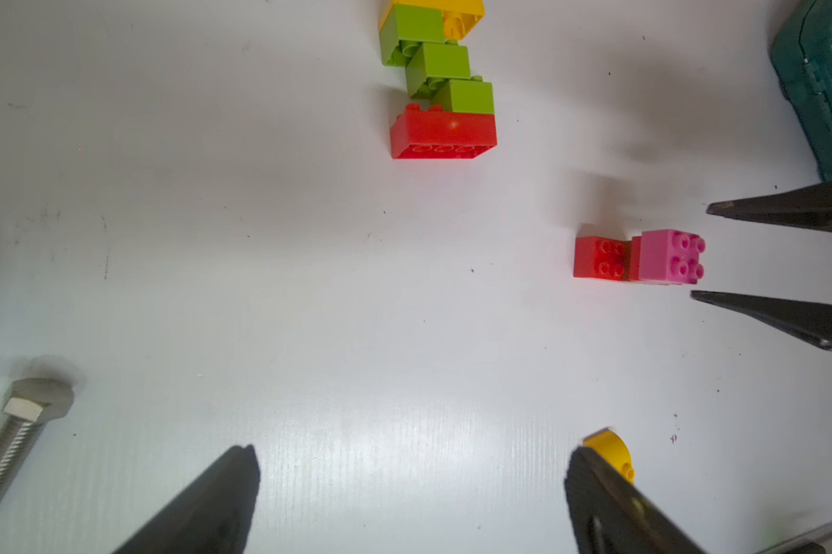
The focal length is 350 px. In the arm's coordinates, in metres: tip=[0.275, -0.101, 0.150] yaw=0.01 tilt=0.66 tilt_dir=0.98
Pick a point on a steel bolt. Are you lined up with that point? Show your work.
Steel bolt: at (5, 454)
Going straight down, the gripper lands at: (323, 363)
Offset right in the image ~ -0.140 m
Offset up in the image ~ -0.025 m
Image right, in the arm's axes = (cos(yaw), sin(yaw)) = (cos(0.01), sin(0.01)) = (1.000, 0.010)
Image up, in the arm's axes = (-sin(yaw), cos(yaw)) = (-0.010, 1.000)
Move = offset right * image right + offset up * image up = -0.140 * (1.000, 0.010) + (-0.025) * (-0.010, 1.000) = (-0.140, -0.026) m
Target = tip + move = (0.275, -0.101) + (-0.140, -0.026) = (0.135, -0.127) m
Distance to move = sqrt((-0.140)**2 + (-0.026)**2) = 0.142 m
Lined up (within 0.02 m)? 0.142 >= 0.02, so no
